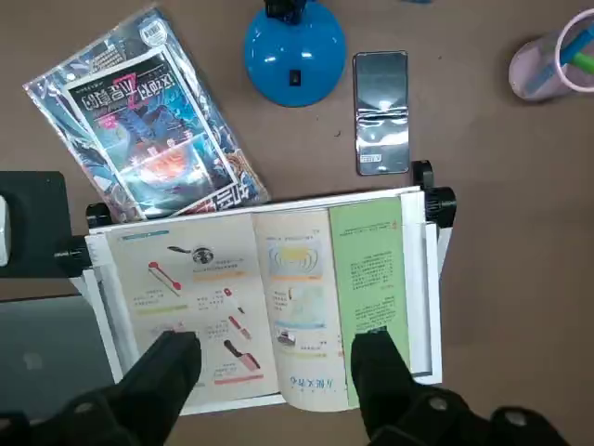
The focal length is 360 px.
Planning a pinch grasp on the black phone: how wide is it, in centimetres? 8cm
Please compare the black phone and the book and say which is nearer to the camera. The book
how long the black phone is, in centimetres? 17cm
